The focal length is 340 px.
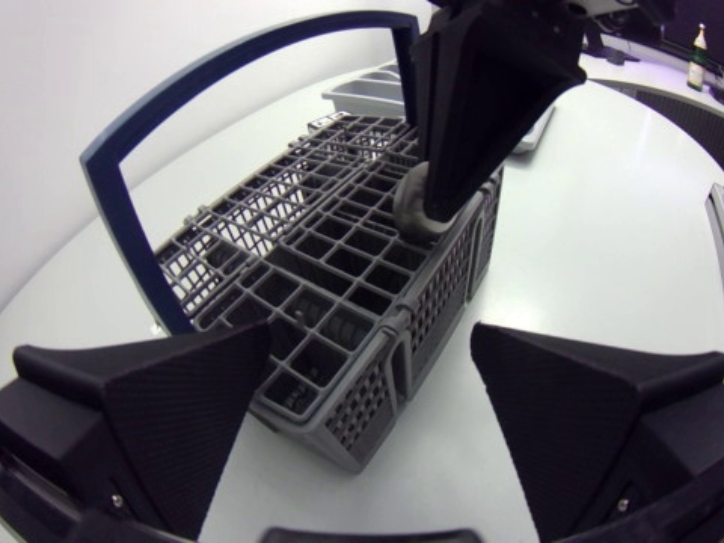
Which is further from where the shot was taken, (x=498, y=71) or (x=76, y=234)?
(x=76, y=234)

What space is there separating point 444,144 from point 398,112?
405mm

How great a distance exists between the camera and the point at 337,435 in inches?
4.96

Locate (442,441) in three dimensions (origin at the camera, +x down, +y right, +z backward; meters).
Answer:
(0.112, 0.052, -0.200)

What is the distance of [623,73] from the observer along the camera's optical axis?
74.6 centimetres

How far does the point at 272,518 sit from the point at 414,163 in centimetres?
24.9

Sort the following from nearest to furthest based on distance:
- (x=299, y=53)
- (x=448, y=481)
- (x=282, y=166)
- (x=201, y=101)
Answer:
(x=448, y=481), (x=282, y=166), (x=201, y=101), (x=299, y=53)

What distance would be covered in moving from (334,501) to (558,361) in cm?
18.3

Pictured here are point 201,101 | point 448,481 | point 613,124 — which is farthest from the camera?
point 201,101

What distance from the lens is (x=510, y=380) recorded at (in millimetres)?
84

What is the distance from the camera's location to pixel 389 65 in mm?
624

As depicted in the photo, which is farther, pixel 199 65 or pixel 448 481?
pixel 448 481

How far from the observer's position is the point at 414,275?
14.4 centimetres

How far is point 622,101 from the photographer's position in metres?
0.554

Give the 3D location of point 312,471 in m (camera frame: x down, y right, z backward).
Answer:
(0.132, -0.033, -0.197)

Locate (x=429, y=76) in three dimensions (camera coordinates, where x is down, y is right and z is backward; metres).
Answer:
(-0.077, 0.027, -0.118)

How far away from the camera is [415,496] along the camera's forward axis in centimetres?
17.7

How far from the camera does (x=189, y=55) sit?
51.8 centimetres

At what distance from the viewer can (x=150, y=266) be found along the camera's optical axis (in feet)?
0.339

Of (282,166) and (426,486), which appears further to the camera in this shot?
(282,166)

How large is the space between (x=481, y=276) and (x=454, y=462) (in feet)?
0.486

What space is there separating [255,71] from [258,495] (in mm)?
793

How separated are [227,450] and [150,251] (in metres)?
0.069
